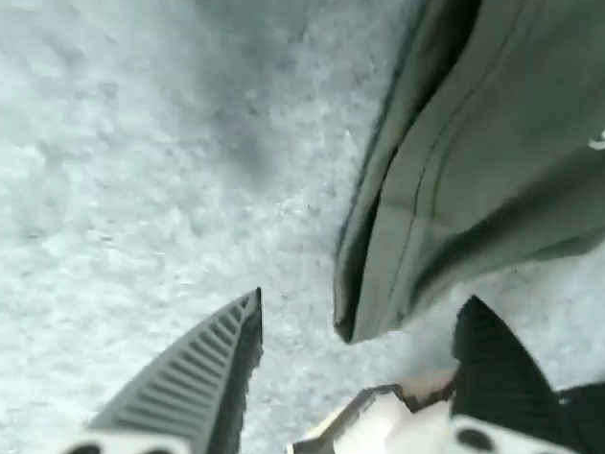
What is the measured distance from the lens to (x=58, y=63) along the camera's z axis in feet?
0.346

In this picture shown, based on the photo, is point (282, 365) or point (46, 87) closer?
point (46, 87)

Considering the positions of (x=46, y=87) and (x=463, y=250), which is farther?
(x=463, y=250)

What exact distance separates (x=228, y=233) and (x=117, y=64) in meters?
0.067

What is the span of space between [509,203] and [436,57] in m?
0.075

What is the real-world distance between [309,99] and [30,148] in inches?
3.09

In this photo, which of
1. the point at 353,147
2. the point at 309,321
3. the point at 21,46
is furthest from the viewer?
the point at 309,321

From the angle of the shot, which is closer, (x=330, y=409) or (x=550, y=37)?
(x=550, y=37)

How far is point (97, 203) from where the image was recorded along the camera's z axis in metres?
0.135

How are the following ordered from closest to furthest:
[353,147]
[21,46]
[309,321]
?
[21,46]
[353,147]
[309,321]

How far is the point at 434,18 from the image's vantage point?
0.114 m

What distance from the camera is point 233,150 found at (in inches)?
5.21

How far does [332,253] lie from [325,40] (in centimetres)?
8.5

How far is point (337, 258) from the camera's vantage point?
17.5 cm

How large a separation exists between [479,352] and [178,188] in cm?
9.7

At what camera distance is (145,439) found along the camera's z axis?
2.90 inches

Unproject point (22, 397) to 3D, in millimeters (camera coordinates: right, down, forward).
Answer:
(-133, 81, 205)

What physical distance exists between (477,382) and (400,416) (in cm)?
16.8

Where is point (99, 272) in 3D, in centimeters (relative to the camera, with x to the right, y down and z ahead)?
(-7.3, 1.6, 15.6)

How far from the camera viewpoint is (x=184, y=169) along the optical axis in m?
0.133

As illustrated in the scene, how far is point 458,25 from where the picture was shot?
117 mm

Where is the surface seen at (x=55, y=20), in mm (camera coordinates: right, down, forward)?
(-57, -47, 99)

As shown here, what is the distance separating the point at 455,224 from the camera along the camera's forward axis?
0.168 m
